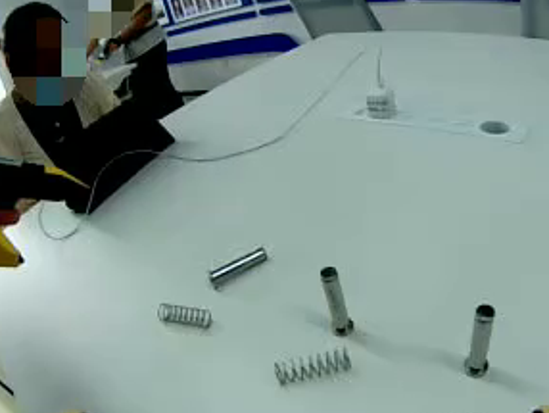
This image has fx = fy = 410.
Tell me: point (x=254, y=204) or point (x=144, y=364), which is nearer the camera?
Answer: Looking at point (x=254, y=204) and point (x=144, y=364), what sits nearer the lens is point (x=144, y=364).
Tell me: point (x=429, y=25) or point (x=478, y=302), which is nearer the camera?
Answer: Looking at point (x=429, y=25) and point (x=478, y=302), what sits nearer the lens is point (x=478, y=302).
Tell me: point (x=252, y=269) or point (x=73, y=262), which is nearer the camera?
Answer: Looking at point (x=252, y=269) and point (x=73, y=262), what sits nearer the lens is point (x=252, y=269).
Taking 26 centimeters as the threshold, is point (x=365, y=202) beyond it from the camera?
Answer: yes
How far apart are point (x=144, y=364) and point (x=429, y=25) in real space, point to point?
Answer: Measured point to point, point (x=144, y=364) and point (x=429, y=25) are 230.4 centimeters apart.
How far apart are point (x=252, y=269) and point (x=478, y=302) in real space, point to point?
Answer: The segment joining point (x=252, y=269) and point (x=478, y=302) has a length of 20.3 centimeters.
